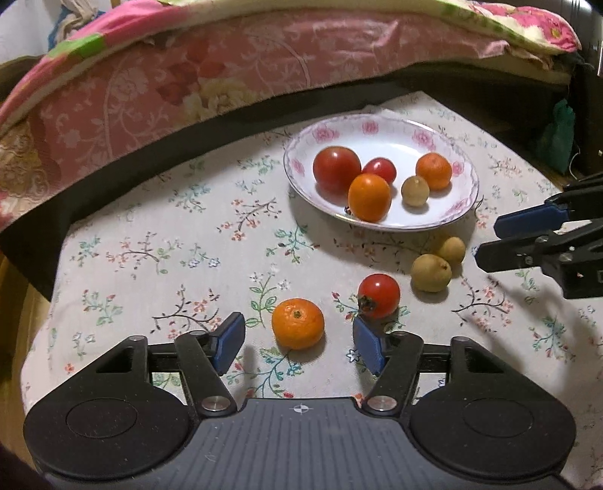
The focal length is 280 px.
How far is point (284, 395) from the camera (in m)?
0.150
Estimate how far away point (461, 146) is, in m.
0.297
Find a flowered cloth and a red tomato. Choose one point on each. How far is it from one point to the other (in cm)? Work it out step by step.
Flowered cloth: at (216, 237), depth ≈ 23.1 cm
Red tomato: at (335, 167), depth ≈ 22.1 cm
Offset across the image ≈ 11.4 cm
Depth offset = 23.1 − 22.1 = 1.0 cm
Distance = √(offset across the image² + depth offset²) = √(11.4² + 1.0²) = 11.4 cm
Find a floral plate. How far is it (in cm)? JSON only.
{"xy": [400, 140], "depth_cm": 28.2}
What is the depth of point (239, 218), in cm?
24.3
